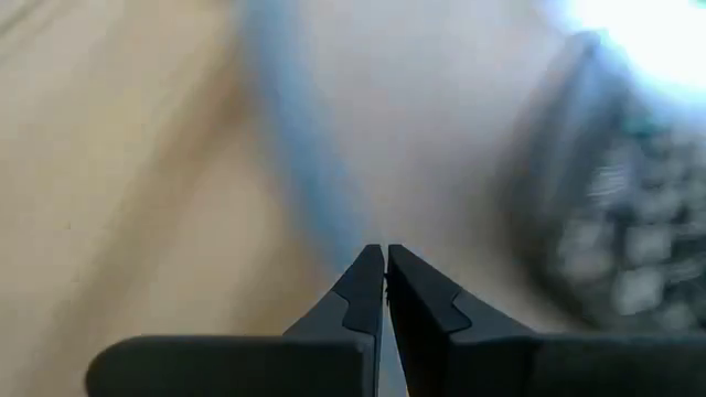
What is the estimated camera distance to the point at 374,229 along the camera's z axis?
0.478 feet

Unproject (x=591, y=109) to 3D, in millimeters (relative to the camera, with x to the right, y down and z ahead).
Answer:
(122, -46, 182)

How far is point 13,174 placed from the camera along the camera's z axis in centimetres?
11.6

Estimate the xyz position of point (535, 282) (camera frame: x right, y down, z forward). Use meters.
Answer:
(0.076, 0.035, 0.150)

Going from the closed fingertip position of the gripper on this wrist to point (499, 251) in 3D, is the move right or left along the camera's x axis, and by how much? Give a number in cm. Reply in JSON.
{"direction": "right", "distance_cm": 5.1}

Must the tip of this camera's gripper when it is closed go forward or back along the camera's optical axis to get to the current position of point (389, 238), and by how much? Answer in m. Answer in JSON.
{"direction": "forward", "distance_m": 0.037}

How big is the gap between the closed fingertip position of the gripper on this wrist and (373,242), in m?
0.034

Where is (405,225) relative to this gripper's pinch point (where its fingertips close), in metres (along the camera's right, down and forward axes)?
(0.011, -0.008, 0.041)

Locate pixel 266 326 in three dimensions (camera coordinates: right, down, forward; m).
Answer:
(-0.028, 0.041, 0.115)

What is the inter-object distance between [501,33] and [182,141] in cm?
19.0

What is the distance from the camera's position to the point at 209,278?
0.386 ft

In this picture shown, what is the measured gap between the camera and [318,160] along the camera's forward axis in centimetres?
15.4

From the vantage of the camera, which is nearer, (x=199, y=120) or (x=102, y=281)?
(x=102, y=281)

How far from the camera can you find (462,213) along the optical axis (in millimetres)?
159

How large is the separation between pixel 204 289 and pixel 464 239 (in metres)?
0.103

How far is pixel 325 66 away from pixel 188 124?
74 millimetres

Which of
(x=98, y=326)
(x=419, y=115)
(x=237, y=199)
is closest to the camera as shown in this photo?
(x=98, y=326)

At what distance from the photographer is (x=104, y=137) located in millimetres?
130

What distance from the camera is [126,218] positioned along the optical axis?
120 millimetres

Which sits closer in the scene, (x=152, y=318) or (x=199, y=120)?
(x=152, y=318)

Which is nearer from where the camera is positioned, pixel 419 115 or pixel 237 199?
pixel 237 199

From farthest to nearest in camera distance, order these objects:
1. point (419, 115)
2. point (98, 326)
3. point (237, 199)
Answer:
1. point (419, 115)
2. point (237, 199)
3. point (98, 326)

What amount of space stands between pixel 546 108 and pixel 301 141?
0.133 metres

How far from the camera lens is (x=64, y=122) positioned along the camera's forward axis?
0.423 feet

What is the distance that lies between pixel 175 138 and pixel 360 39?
111 mm

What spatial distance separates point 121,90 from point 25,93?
31mm

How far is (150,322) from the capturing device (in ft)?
0.351
